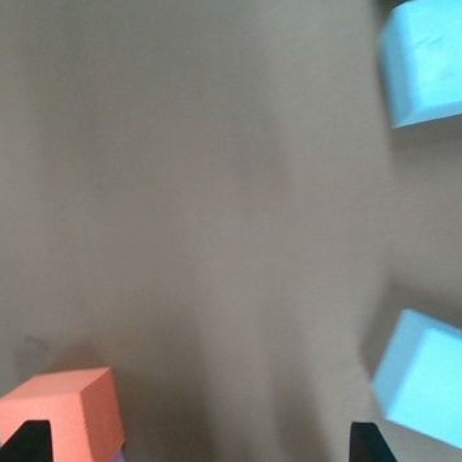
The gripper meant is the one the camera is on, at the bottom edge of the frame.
Q: Do you need to move left to be aligned with the light blue cube located at x=444, y=384? Reply YES or NO.
A: NO
Q: How far off is the light blue cube located at x=444, y=384 from whoever took this picture? Use centimeters.
A: I'd say 29.8 cm.
Q: Still short of the orange block after the jaws advance 7 cm straight ahead? Reply YES or NO.
A: YES
Q: Could you work out how far sideways the hand needs to shift to line up with the orange block? Use centimeters.
A: Maybe 9.1 cm left.
